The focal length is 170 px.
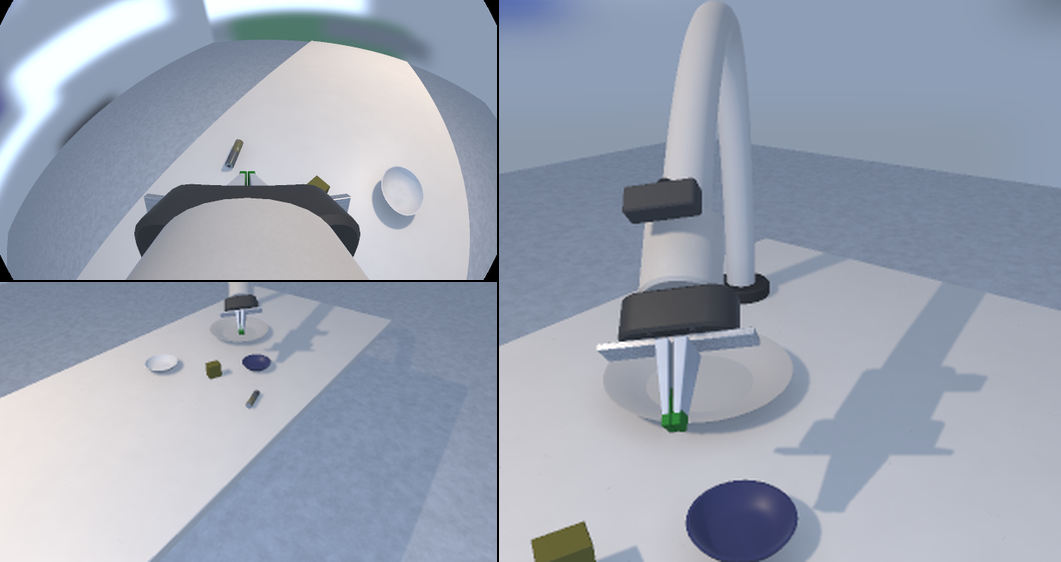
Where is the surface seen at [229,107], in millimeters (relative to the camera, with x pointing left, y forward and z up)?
(219, 1851, 356)

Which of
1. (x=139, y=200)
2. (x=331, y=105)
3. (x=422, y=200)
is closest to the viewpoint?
(x=422, y=200)

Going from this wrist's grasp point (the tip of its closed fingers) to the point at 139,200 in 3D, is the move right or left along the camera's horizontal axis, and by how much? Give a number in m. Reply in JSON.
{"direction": "left", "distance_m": 0.233}

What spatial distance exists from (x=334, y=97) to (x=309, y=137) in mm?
199

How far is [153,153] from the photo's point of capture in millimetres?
1504

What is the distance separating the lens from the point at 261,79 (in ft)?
7.473

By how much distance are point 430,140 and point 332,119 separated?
313 millimetres

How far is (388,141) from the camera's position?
1.000 feet

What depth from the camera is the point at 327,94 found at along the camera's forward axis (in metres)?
0.474

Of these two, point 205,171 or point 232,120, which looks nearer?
point 205,171

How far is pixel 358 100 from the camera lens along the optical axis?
43.4cm

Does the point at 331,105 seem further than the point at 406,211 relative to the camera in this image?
Yes

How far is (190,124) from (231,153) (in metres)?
1.547

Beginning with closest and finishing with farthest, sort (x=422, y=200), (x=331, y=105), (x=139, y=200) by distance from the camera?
(x=422, y=200), (x=139, y=200), (x=331, y=105)

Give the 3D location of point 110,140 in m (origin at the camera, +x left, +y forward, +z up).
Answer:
(1.976, 1.883, 0.006)

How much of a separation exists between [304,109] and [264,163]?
8.05 inches

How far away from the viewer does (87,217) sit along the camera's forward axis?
3.291ft

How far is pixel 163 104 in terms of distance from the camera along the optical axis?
2.252 m

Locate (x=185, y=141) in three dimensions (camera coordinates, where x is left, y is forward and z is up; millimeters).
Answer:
(595, 1547, -18)

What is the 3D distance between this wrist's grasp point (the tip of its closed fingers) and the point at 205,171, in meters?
0.203

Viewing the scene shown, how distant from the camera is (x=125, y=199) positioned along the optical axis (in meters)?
1.139

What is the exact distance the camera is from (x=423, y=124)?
1.032ft

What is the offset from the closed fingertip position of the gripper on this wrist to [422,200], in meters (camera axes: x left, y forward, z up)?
(-0.307, 0.016, -0.068)

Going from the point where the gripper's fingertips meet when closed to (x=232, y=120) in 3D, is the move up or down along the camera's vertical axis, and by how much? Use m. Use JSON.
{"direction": "up", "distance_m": 0.090}

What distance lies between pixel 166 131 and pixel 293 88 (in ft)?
5.294

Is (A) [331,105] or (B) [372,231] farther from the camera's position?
(A) [331,105]

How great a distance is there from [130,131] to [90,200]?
107.4 cm
